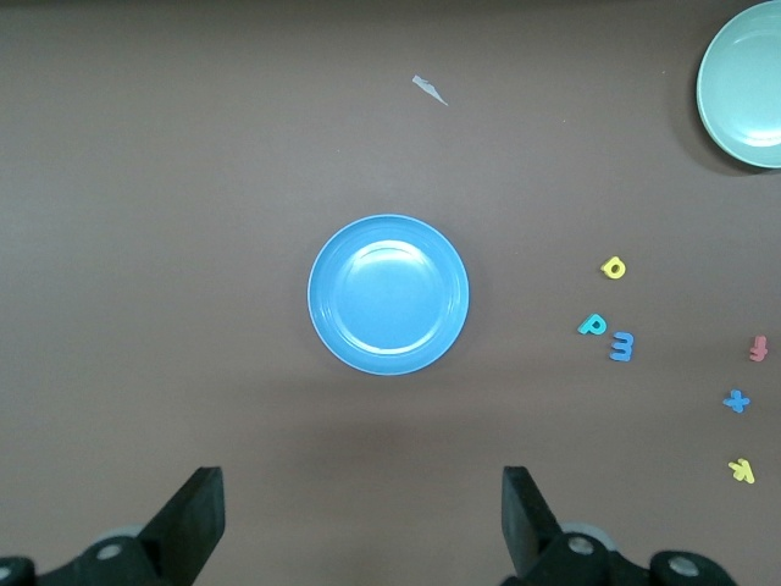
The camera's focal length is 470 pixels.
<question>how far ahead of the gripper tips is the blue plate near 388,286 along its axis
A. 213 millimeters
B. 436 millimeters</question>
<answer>B</answer>
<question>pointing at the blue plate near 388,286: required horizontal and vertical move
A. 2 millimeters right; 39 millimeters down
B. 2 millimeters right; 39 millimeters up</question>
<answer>B</answer>
